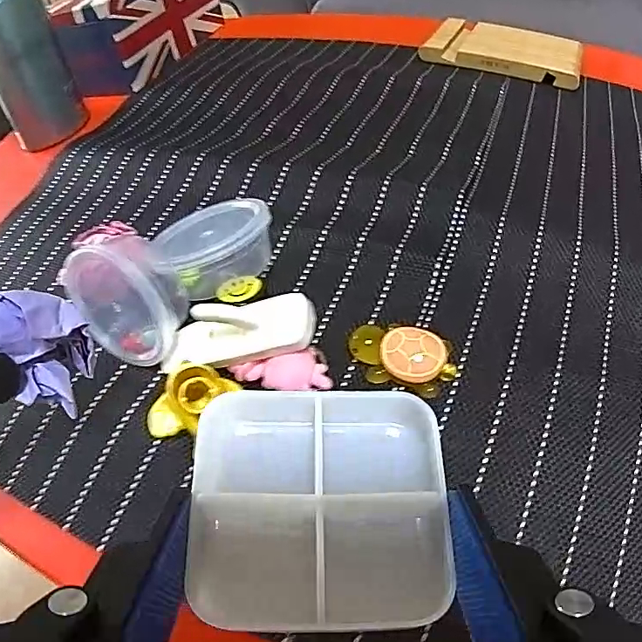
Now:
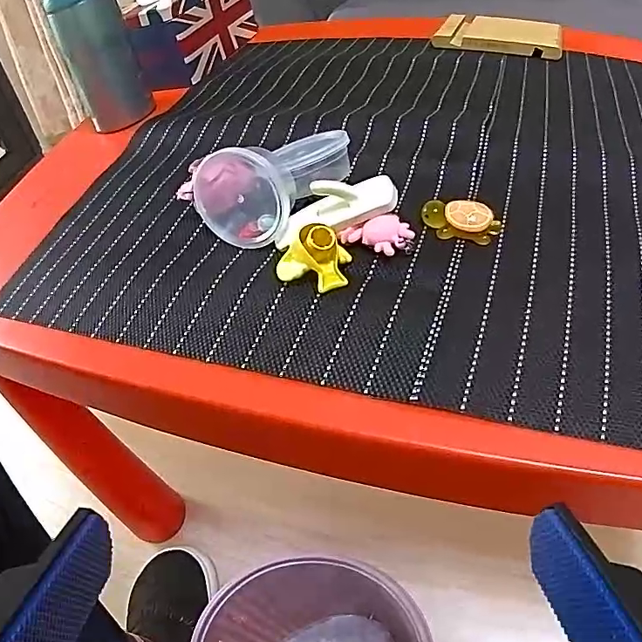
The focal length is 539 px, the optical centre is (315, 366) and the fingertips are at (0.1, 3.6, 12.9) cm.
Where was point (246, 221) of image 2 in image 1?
[128, 330]
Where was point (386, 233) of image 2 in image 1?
[294, 379]
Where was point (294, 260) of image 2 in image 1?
[168, 412]
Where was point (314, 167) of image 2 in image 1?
[221, 264]
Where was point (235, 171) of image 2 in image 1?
[107, 274]
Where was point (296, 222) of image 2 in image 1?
[181, 349]
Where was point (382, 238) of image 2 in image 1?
[288, 385]
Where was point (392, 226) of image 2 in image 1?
[302, 370]
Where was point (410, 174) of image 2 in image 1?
[349, 271]
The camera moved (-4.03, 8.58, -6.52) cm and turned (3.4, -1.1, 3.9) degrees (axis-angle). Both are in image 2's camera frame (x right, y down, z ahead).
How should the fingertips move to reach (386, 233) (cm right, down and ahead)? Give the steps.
Same point in image 1: (294, 379)
Lens distortion: small
Without the rotation = (294, 379) rotated by (-3.4, 1.1, -3.9) degrees = (306, 412)
Parallax in y = 412 − 233 = 179 px
Pixels from centre = 412 − 366 = 46 px
Depth = (focal length × move down − pixels from centre × move ahead) ÷ parallax = (539 × 8.58 − 46 × (-6.52)) ÷ 179 = (4624.62 − (-299.92)) ÷ 179 = 4924.54 ÷ 179 = 27.5 cm
Right of the camera ≈ 3.7 cm
Down from the camera ≈ -7.0 cm
From the fingertips = (right, down, depth) − fingertips = (3.7, -7.0, 27.5) − (0.1, 3.6, 12.9) = (3.6, -10.6, 14.6) cm
If I closed now, would that point be between the fingertips? no
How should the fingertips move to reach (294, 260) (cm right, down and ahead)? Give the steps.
Same point in image 1: (168, 412)
Lens distortion: small
Without the rotation = (168, 412) rotated by (-3.4, 1.1, -3.9) degrees = (183, 454)
Parallax in y = 454 − 260 = 194 px
Pixels from centre = 454 − 366 = 88 px
Depth = (focal length × move down − pixels from centre × move ahead) ÷ parallax = (539 × 8.58 − 88 × (-6.52)) ÷ 194 = (4624.62 − (-573.76)) ÷ 194 = 5198.38 ÷ 194 = 26.8 cm
Right of the camera = (x − centre x) × depth ÷ focal length = (294 − 315) × 26.8 ÷ 539 = -1.0 cm
Down from the camera = (y − centre y) × depth ÷ focal length = (260 − 366) × 26.8 ÷ 539 = -5.3 cm
From the fingertips = (right, down, depth) − fingertips = (-1.0, -5.3, 26.8) − (0.1, 3.6, 12.9) = (-1.1, -8.9, 13.9) cm
If I closed now, would that point be between the fingertips? no
